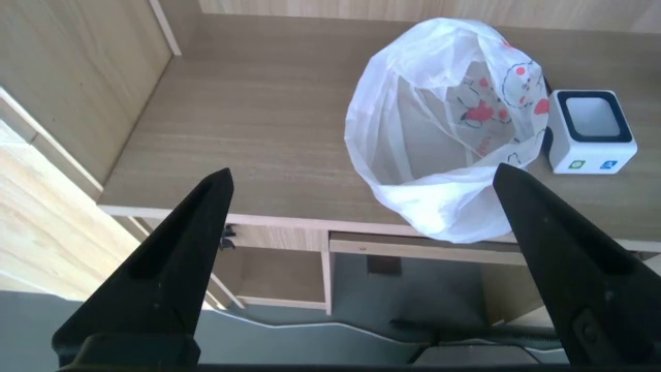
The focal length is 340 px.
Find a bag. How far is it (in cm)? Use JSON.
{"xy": [453, 123], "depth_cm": 53.0}
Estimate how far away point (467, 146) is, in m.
0.504
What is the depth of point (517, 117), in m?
0.473
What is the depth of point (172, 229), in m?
0.094
